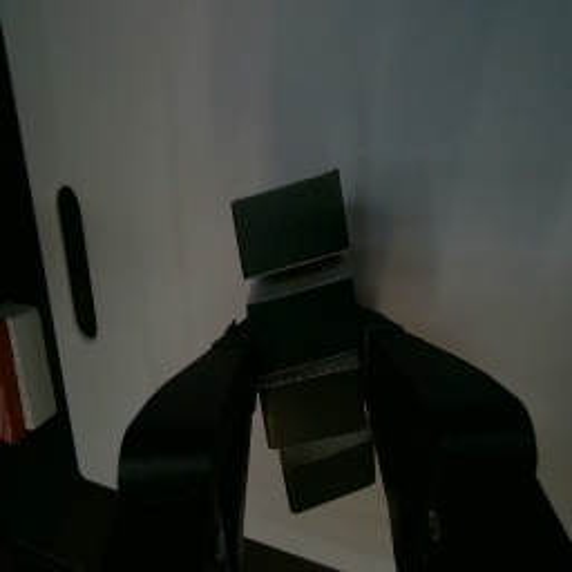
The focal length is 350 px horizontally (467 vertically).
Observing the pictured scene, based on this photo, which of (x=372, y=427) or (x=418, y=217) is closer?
(x=372, y=427)

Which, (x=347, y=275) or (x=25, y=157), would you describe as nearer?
(x=347, y=275)

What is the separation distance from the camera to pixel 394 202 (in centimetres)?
15.3

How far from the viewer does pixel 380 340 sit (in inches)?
4.25

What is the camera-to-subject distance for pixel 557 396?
0.489 feet

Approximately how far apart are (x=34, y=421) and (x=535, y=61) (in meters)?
0.328

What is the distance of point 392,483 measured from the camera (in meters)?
0.105

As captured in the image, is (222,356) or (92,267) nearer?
(222,356)

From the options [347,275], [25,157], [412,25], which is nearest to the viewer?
[347,275]

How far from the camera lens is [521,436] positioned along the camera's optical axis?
0.070 m

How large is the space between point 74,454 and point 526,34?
13.19 inches

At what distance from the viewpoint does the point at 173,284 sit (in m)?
0.200

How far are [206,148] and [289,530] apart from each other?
6.75 inches

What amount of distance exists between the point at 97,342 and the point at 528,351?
0.245 m

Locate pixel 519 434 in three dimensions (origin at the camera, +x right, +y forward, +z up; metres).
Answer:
(0.047, 0.071, -0.023)

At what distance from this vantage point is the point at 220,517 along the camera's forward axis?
0.258 ft

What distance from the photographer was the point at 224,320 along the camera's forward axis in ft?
0.639

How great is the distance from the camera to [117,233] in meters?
0.205

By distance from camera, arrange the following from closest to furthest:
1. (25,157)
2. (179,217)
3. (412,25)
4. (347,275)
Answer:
(347,275), (412,25), (179,217), (25,157)

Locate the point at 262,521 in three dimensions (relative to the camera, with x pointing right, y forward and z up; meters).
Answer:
(-0.016, 0.216, -0.110)

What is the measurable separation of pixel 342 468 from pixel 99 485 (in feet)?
0.766

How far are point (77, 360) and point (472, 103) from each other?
0.853 ft

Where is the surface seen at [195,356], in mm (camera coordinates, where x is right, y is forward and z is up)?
(-55, 208, -31)
